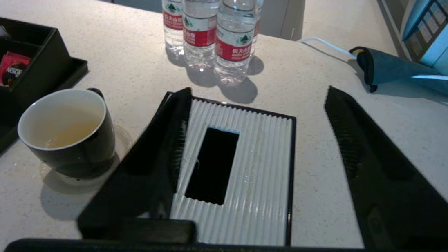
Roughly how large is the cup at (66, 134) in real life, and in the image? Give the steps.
True size ≈ 11.1 cm
Edges: (53, 92), (81, 178)
Size in pixels = √((81 - 53)² + (178 - 92)²) = 90 px
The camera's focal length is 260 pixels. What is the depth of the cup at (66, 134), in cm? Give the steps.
Distance = focal length × true size / size in pixels = 260 × 11.1 / 90 = 32.1 cm
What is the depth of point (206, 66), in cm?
50.6
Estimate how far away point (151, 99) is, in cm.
45.9
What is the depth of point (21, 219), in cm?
30.9
